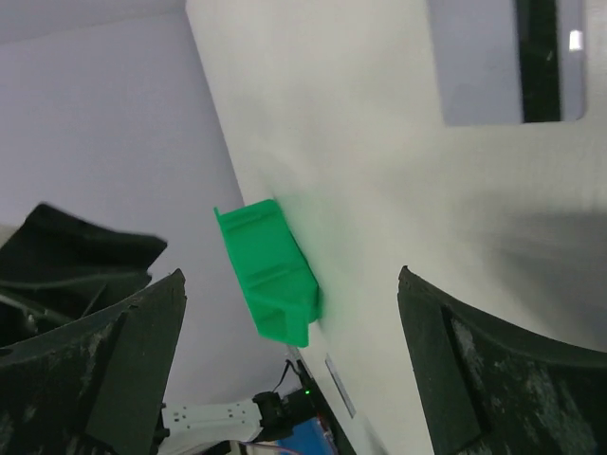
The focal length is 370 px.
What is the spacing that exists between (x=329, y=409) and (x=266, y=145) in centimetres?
54.0

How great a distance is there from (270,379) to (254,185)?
716 millimetres

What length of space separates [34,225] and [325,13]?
28.1 cm

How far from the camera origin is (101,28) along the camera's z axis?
2.312 ft

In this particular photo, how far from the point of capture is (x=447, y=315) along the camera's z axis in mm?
98

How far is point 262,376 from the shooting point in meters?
1.088

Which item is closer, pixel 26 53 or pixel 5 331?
pixel 5 331

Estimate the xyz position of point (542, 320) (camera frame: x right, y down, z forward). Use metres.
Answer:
(0.082, 0.032, 0.128)

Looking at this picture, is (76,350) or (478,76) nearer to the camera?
(76,350)

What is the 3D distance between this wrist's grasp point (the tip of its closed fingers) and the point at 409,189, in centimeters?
7.5

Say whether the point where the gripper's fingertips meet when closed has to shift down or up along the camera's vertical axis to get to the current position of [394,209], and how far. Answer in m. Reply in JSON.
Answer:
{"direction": "up", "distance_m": 0.031}

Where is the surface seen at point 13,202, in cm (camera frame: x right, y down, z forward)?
(-58.7, -5.5, 73.9)

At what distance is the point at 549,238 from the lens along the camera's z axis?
0.114 meters

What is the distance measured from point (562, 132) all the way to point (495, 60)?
3.0 cm

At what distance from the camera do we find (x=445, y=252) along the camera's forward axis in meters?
0.168

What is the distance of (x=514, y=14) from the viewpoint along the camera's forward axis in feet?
0.329

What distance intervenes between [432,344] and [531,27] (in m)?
0.091

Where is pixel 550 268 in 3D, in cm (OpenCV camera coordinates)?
(7.8, 1.2, 11.7)

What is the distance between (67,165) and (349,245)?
715 mm

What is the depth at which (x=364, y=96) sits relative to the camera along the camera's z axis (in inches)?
7.42

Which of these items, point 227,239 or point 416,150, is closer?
point 416,150

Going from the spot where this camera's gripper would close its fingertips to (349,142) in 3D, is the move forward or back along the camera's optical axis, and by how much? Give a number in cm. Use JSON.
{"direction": "forward", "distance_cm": 7.5}

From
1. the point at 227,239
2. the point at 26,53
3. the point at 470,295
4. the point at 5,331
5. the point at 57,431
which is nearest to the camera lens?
the point at 57,431

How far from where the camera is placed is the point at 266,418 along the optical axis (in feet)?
2.343

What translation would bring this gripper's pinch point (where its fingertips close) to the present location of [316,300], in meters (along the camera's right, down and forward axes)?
(0.018, 0.064, 0.292)

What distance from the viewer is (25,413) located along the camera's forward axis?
0.064m

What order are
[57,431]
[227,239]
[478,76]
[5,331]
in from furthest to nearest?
[227,239], [5,331], [478,76], [57,431]
